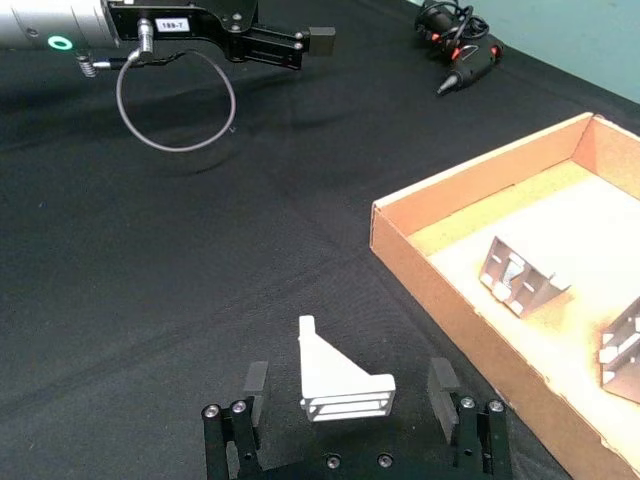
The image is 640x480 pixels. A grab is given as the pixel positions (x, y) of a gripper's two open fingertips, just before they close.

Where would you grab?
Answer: [[287, 460], [348, 329]]

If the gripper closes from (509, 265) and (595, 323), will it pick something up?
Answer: No

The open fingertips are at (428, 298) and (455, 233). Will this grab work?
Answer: No

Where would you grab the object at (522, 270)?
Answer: [[458, 275], [566, 317]]

